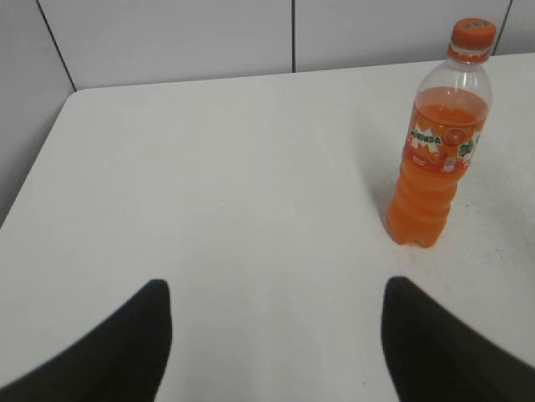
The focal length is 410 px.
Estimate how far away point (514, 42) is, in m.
0.771
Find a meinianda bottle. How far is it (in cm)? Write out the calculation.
Pixel: (436, 159)
Endpoints: (405, 244), (480, 19)
Apparent size = √((480 - 405)² + (244 - 19)²) = 237 px
Physical size ≈ 22.8 cm
Distance = focal length × physical size / apparent size = 410 × 22.8 / 237 = 39.4 cm
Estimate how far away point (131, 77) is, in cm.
74.7
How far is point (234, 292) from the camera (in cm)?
41.6
